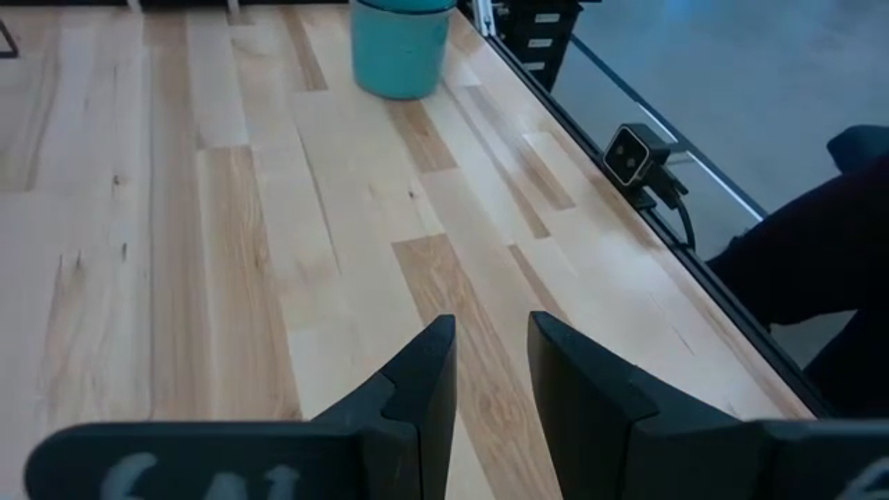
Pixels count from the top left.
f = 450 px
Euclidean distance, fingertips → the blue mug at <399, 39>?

approximately 39.4 centimeters

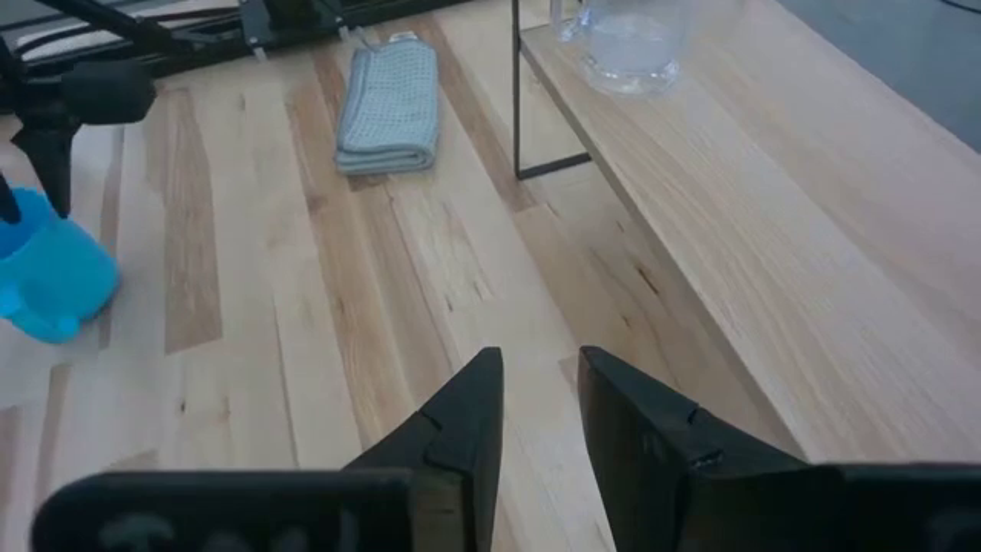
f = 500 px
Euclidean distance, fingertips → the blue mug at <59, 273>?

approximately 44.1 centimeters

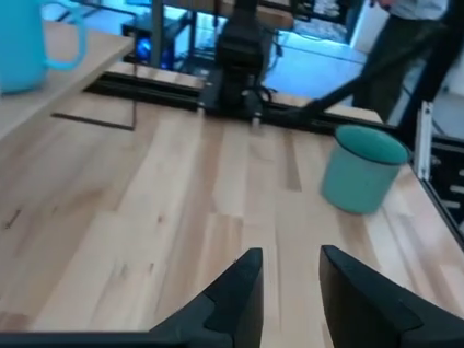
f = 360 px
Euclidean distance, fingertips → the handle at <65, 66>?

approximately 31.6 centimeters

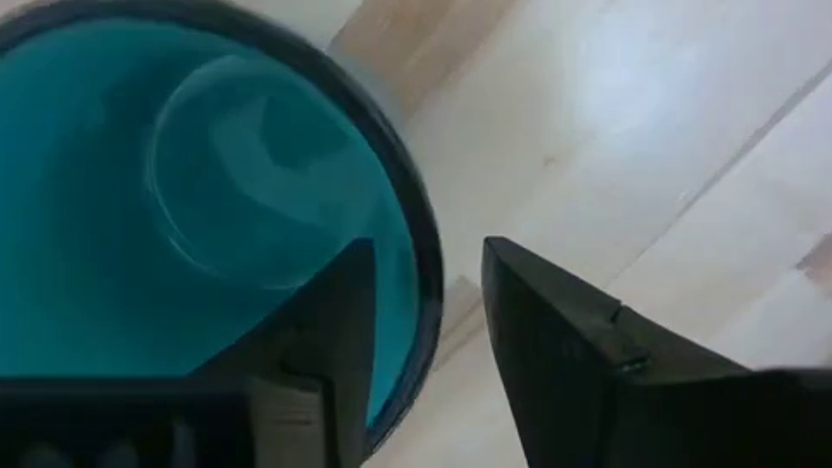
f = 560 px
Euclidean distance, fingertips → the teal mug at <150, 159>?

approximately 12.0 centimeters

